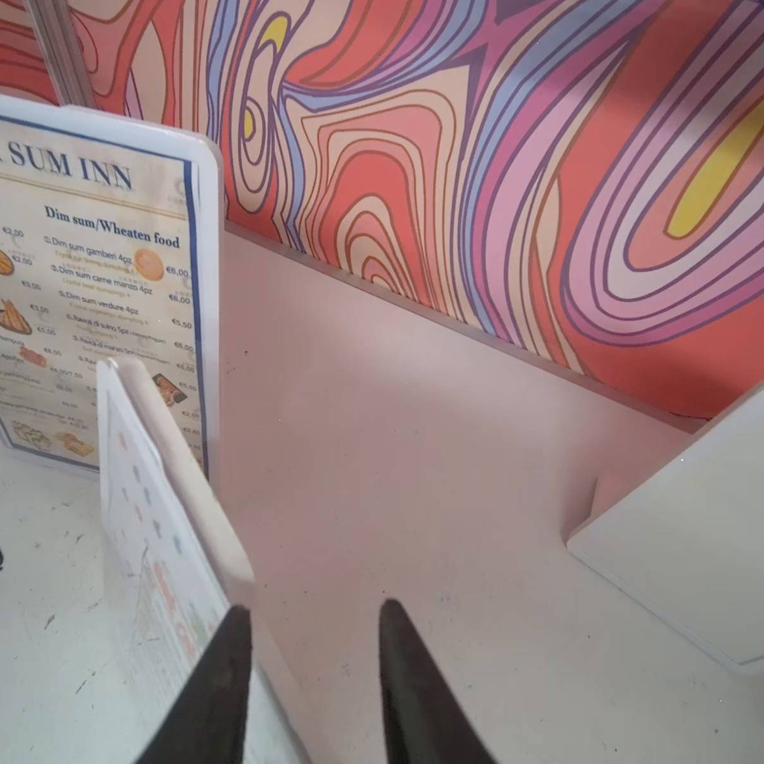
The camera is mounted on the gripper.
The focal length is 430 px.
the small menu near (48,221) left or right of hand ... Left
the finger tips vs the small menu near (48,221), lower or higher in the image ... Lower
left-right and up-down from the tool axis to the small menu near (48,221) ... 165 mm to the left, 54 mm up
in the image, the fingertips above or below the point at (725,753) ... Above
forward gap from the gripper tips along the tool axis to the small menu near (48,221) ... 206 mm
